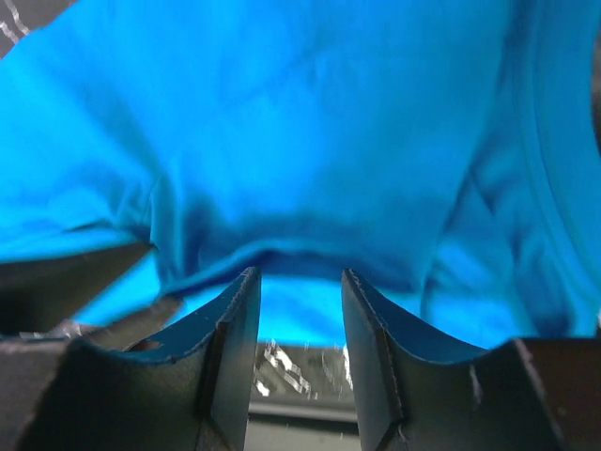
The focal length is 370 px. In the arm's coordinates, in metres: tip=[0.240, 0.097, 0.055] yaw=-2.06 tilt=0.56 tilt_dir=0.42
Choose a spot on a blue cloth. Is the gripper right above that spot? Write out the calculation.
Blue cloth: pixel (406, 141)
Going straight down, the gripper lands at: (332, 236)
Error right in the image ~ 0.028 m
Error up in the image ~ 0.050 m
Image right, in the arm's axes = (cos(yaw), sin(yaw)) = (cos(-2.06), sin(-2.06)) = (-0.470, -0.883)
Image up, in the arm's axes = (-sin(yaw), cos(yaw)) = (0.883, -0.470)
Move = error right * image right + error up * image up = 0.028 * (-0.470, -0.883) + 0.050 * (0.883, -0.470) = (0.031, -0.048) m
Target = tip + move = (0.240, 0.097) + (0.031, -0.048) = (0.271, 0.049) m
Distance to move = sqrt(0.031**2 + (-0.048)**2) = 0.057 m
Lined up (within 0.02 m)? 0.057 >= 0.02, so no
